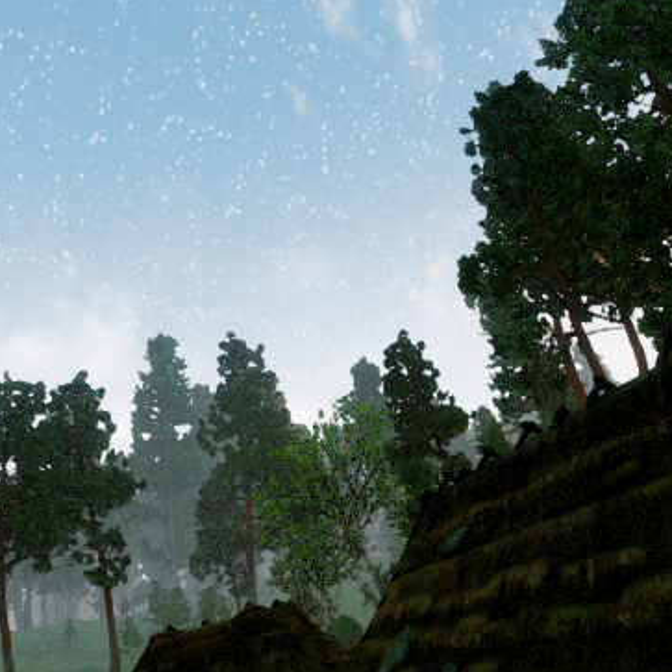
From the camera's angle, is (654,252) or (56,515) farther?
(56,515)

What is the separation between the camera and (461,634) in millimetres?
9026

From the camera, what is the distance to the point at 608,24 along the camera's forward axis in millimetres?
45334

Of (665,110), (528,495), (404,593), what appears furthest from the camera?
(665,110)

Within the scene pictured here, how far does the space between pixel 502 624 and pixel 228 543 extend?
243ft

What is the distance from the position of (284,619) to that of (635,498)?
12511mm

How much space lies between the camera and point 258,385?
266 feet

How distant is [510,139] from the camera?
41847mm

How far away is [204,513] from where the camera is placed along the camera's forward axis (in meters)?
78.7

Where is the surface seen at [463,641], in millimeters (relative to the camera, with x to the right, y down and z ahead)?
(2026, 4746, 9000)

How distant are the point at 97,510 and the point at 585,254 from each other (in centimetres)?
5959

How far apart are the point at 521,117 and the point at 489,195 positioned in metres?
20.4

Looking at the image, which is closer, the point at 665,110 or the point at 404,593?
the point at 404,593

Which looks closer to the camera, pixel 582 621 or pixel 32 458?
pixel 582 621

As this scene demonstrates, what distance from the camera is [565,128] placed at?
51659mm

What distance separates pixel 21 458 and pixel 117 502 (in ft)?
38.3

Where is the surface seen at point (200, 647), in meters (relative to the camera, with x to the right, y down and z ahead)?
(-3.33, 7.96, 15.68)

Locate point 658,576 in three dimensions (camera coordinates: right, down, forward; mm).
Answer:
(3398, 2532, 5832)

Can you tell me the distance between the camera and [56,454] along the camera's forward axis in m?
65.0

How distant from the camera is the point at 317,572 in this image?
6501 centimetres

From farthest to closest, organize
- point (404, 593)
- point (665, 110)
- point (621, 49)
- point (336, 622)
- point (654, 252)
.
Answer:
point (336, 622) → point (665, 110) → point (621, 49) → point (654, 252) → point (404, 593)

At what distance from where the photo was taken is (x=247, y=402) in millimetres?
81750

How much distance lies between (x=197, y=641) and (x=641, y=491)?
1316 cm
